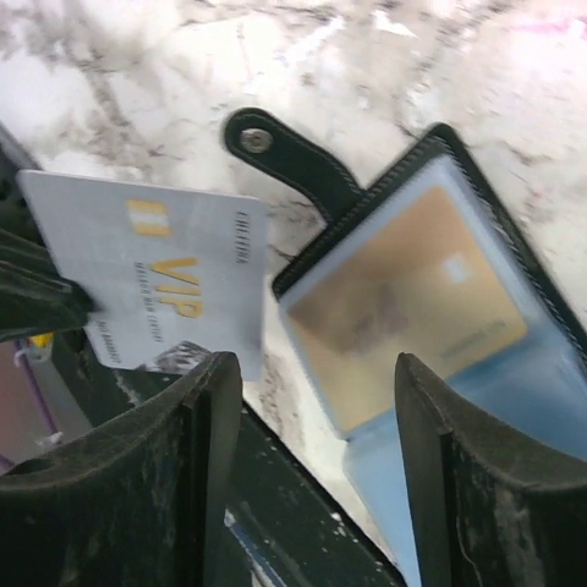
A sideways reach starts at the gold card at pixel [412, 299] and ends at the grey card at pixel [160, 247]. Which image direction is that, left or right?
left
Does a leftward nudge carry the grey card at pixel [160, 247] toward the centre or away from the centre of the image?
away from the centre
